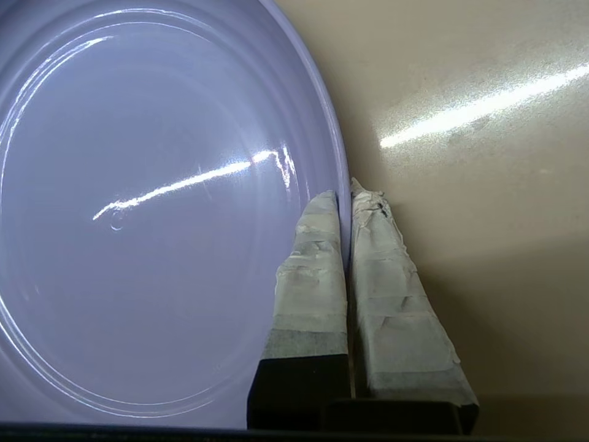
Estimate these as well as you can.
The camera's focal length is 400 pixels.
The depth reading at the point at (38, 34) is 18.3 cm.
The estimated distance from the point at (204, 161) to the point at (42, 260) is 10.0 cm.
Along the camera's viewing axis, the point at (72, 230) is 19.5 cm out.
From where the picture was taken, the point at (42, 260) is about 19.9 cm away.
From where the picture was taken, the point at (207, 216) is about 16.9 cm away.
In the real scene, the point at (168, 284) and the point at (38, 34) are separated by 12.6 cm, point to point.
